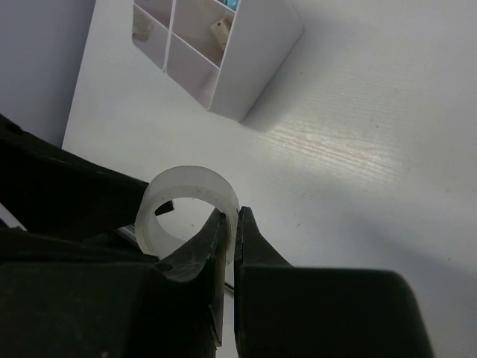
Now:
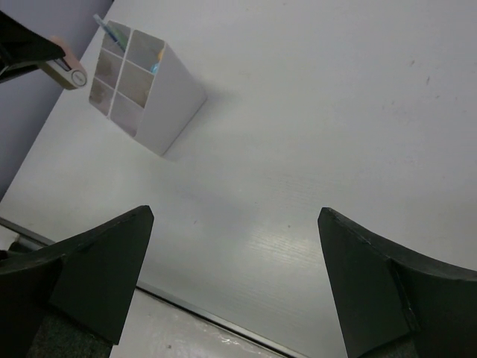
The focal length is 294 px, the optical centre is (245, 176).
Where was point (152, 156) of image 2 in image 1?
[227, 119]
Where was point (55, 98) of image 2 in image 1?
[87, 23]
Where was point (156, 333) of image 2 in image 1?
hidden
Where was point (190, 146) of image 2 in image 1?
[282, 110]
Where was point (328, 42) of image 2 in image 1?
out of view
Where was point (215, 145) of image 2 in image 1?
[321, 111]
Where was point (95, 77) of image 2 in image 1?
[136, 6]
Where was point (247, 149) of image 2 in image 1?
[376, 124]
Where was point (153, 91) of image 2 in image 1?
[232, 38]
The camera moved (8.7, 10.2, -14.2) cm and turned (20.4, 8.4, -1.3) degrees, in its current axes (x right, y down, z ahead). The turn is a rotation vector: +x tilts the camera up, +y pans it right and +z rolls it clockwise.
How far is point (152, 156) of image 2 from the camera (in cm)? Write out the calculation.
In image 1: (227, 119)
Lens distortion: small
With the camera's turn undone = (227, 119) rotated by (-20.4, -8.4, 1.3) degrees = (183, 224)
Disparity in y = 224 - 156 = 68 px
Pixels from centre = 224 - 176 = 48 px
Depth = (focal length * move down - pixels from centre * move ahead) / disparity = (294 * 10.2 - 48 * (-14.2)) / 68 = (2998.8 - (-681.6)) / 68 = 3680.4 / 68 = 54.1 cm
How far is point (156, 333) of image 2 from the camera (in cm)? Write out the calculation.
In image 1: hidden, so can't triangulate
Depth by eye ~ 39.8 cm
